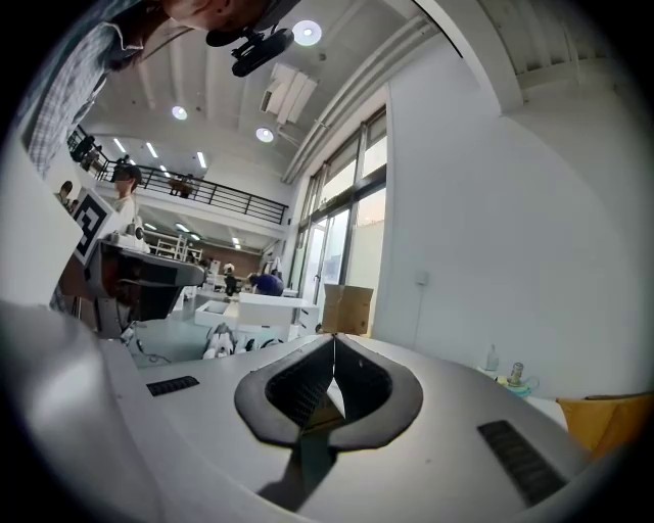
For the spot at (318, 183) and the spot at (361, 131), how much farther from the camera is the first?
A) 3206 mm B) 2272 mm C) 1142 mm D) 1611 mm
D) 1611 mm
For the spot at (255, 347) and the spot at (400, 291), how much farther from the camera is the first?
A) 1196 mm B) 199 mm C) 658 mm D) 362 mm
B) 199 mm
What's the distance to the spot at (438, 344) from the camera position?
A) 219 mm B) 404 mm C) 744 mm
C) 744 mm
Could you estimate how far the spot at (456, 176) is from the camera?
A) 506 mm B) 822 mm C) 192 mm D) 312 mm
B) 822 mm
